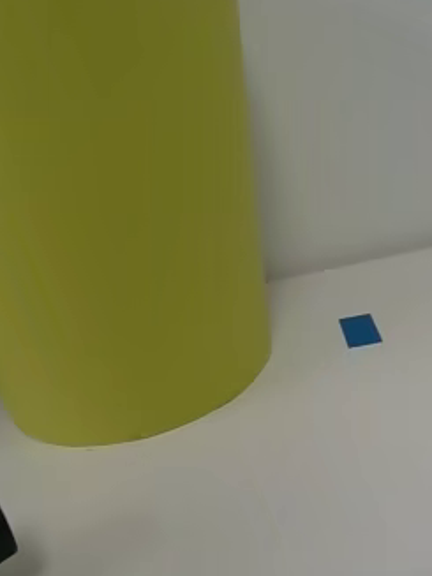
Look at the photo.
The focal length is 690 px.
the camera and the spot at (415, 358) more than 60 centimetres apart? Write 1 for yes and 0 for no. 0
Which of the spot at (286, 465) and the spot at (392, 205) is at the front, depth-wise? the spot at (286, 465)
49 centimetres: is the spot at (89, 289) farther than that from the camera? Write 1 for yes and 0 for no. 0
